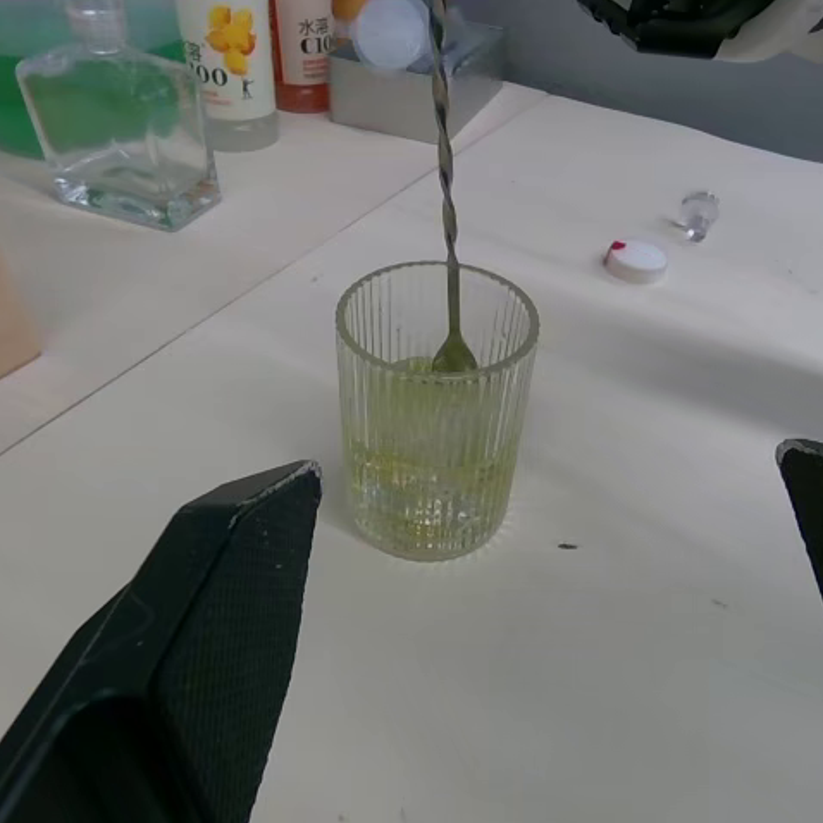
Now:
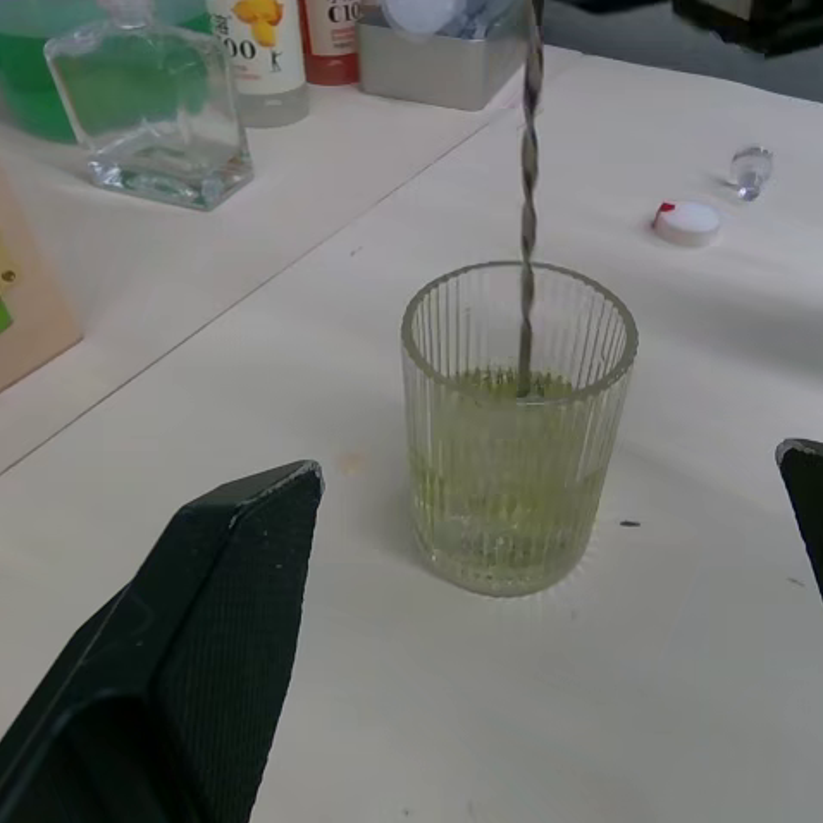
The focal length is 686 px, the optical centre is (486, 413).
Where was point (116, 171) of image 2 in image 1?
[82, 189]
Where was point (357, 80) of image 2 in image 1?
[327, 109]
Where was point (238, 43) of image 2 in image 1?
[210, 71]
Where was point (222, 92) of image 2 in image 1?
[192, 116]
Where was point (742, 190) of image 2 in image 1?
[690, 231]
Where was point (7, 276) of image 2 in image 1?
out of view
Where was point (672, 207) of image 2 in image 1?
[623, 245]
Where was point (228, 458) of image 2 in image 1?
[182, 476]
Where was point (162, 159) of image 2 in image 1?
[130, 179]
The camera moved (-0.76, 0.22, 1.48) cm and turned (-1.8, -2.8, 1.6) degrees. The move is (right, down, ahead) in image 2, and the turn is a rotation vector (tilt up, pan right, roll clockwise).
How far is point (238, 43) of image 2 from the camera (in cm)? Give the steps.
Match in image 1: (210, 71)
Lens distortion: small
With the camera's turn undone = (210, 71) rotated by (1.8, 2.8, -1.6) degrees = (235, 58)
Shift in y = 58 − 43 = 15 px
Pixels from centre = 58 − 413 = -355 px
Depth = (focal length × move down − pixels from centre × move ahead) ÷ shift = (686 × 0.22 − (-355) × 1.48) ÷ 15 = (150.92 − (-525.4)) ÷ 15 = 676.32 ÷ 15 = 45.1 cm
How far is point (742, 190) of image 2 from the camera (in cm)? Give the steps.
Match in image 1: (690, 231)
Lens distortion: small
With the camera's turn undone = (690, 231) rotated by (1.8, 2.8, -1.6) degrees = (723, 198)
Shift in x = 723 − 742 = -19 px
Pixels from centre = 723 − 486 = 237 px
Depth = (focal length × move right − pixels from centre × move ahead) ÷ shift = (686 × (-0.76) − 237 × 1.48) ÷ (-19) = (-521.36 − 350.76) ÷ (-19) = -872.12 ÷ (-19) = 45.9 cm
